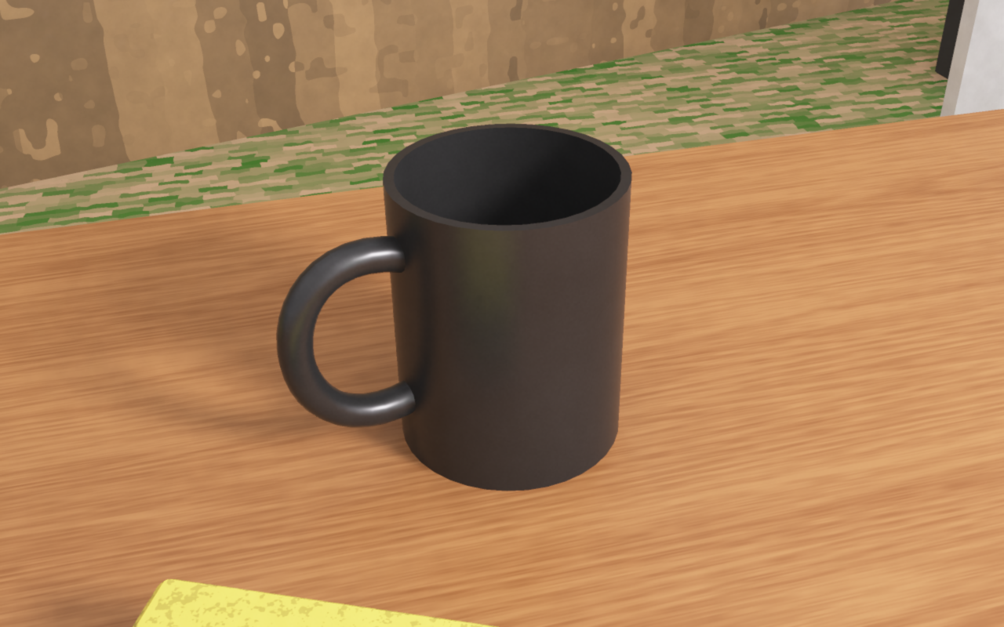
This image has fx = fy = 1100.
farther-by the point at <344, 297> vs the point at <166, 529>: 4.1 in
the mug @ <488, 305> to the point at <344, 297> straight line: 5.5 in
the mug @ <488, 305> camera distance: 11.4 in
